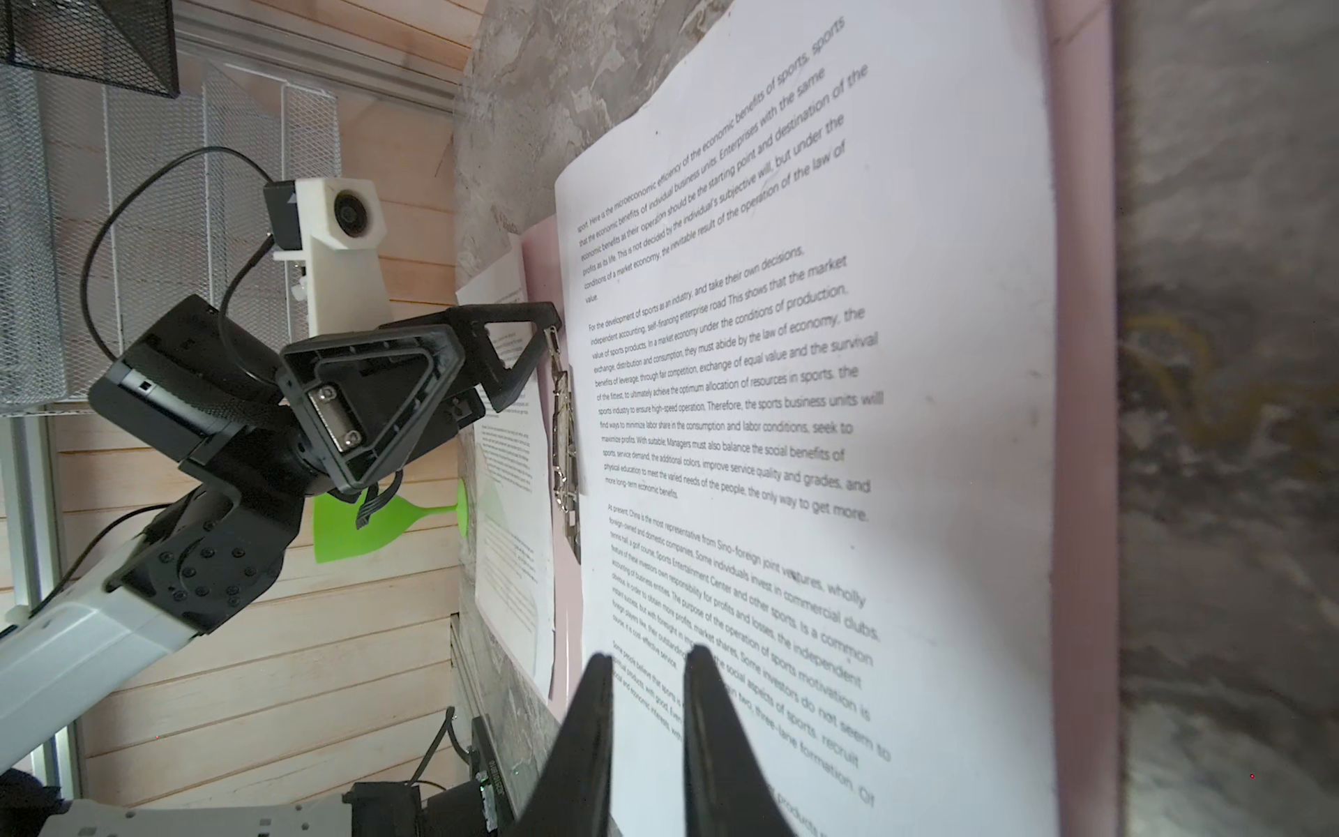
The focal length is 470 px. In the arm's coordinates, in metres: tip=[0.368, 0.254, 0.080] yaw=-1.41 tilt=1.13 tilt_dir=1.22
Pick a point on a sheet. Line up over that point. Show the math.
Sheet: pixel (806, 224)
Spot straight below the gripper: (823, 614)
Offset right in the image ≈ -0.004 m
Offset up in the image ≈ 0.096 m
Image right, in the arm's axes = (cos(yaw), sin(yaw)) = (cos(-1.41), sin(-1.41)) = (0.160, -0.987)
Image up, in the arm's axes = (-sin(yaw), cos(yaw)) = (0.987, 0.160)
Move = offset right × image right + offset up × image up = -0.004 × (0.160, -0.987) + 0.096 × (0.987, 0.160) = (0.094, 0.019) m
Goal = tip + move = (0.368, 0.254) + (0.094, 0.019) = (0.462, 0.273) m
Distance to move = √(0.094² + 0.019²) = 0.096 m
Lined up already (within 0.02 m)? 0.096 ≥ 0.02, so no
